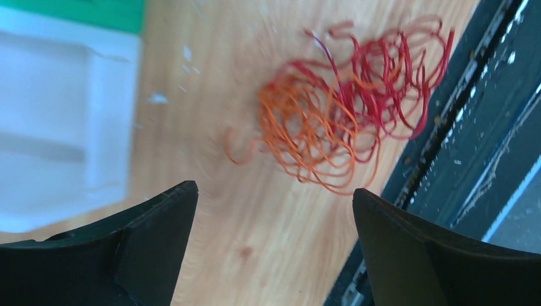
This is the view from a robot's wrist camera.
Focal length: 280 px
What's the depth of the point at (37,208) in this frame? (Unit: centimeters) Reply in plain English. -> Along the camera's viewing axis, the point at (37,208) is 16.5 cm out.
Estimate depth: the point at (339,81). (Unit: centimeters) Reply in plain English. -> The point at (339,81) has a depth from the camera of 23.0 cm.
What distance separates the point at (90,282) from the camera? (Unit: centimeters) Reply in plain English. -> The distance from the camera to the point at (90,282) is 6.5 cm.
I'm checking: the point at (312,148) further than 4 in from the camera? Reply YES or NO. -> YES
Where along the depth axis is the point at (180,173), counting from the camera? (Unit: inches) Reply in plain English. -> The range from the camera to the point at (180,173) is 9.5 in.
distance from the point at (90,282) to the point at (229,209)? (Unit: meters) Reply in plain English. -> The distance from the point at (90,282) to the point at (229,209) is 0.200 m.
